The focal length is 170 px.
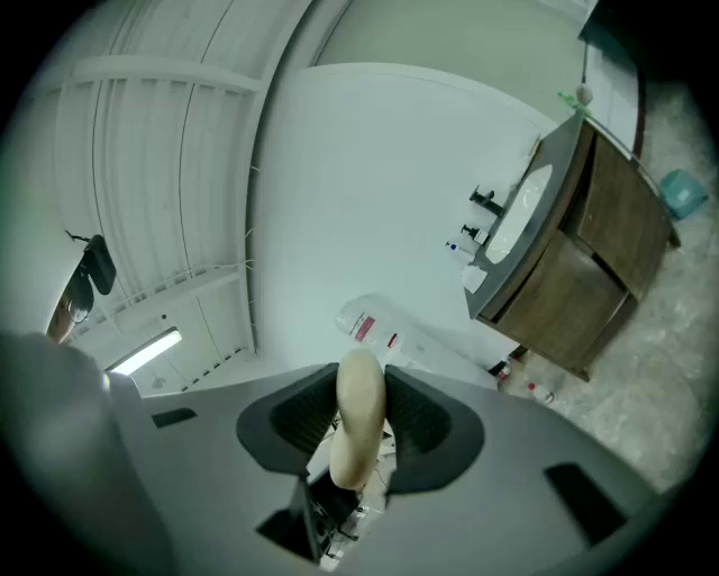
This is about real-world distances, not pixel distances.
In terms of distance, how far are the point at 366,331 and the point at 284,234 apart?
118.2 centimetres

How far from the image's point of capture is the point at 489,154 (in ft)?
1.991

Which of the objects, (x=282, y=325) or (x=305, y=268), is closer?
(x=305, y=268)

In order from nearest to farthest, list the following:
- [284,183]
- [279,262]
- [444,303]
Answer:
1. [444,303]
2. [284,183]
3. [279,262]

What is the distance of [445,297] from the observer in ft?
3.351

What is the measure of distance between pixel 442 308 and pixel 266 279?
77.97 inches

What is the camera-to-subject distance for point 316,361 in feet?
7.125

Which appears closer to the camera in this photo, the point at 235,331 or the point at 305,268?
the point at 305,268

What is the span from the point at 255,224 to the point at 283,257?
579mm

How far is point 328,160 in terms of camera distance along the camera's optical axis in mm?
1032

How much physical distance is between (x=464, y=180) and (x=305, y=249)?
1.296m

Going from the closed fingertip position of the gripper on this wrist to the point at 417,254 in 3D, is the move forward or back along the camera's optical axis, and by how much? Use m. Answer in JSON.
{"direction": "forward", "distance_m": 0.906}

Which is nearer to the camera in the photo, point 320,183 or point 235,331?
point 320,183

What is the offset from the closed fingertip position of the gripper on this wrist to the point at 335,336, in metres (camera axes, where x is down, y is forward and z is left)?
(0.487, 1.622, 0.256)

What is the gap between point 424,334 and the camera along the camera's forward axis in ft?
3.796

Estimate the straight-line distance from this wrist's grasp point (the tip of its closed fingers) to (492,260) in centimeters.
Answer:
71.6

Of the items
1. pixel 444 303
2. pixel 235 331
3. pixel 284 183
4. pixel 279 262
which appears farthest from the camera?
pixel 235 331

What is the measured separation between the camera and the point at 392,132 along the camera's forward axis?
78.0 centimetres

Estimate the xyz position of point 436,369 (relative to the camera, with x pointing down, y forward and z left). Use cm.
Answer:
(52.3, 94.2, -47.3)

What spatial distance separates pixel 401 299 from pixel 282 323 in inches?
70.23

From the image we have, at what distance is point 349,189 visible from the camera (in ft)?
3.448

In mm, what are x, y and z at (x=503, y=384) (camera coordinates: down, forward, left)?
(706, 894, -1026)

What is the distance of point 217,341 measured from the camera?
7.917 feet

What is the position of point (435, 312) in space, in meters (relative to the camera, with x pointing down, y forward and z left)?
(0.182, 1.094, -0.511)

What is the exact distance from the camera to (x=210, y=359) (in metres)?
2.416

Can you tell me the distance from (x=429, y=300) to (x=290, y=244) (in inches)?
51.92

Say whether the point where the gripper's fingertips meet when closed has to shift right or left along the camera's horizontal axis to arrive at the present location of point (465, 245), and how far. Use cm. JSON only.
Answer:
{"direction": "right", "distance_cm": 59.8}
